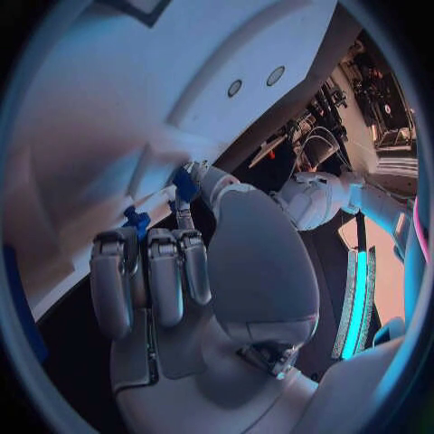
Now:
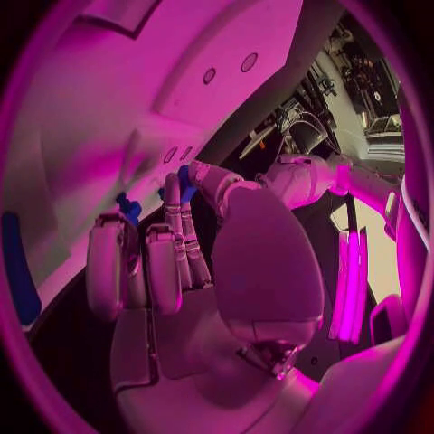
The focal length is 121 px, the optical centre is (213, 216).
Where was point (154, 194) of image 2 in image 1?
[164, 205]
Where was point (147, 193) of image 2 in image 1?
[157, 204]
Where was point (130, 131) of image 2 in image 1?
[143, 145]
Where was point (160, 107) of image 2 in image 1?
[178, 120]
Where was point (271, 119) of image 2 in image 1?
[282, 130]
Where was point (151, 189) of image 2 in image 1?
[161, 200]
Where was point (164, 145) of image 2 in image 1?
[178, 159]
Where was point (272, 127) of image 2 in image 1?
[283, 137]
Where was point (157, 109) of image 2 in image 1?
[175, 123]
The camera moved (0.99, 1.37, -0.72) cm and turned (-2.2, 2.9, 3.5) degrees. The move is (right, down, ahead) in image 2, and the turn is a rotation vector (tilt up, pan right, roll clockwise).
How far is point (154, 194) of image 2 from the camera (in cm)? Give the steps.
Same point in image 1: (164, 205)
Lens distortion: too large to triangulate
Depth by eye: about 21.5 cm
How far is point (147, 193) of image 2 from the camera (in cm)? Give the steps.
Same point in image 1: (157, 204)
Lens distortion: too large to triangulate
Depth by eye: about 18.6 cm
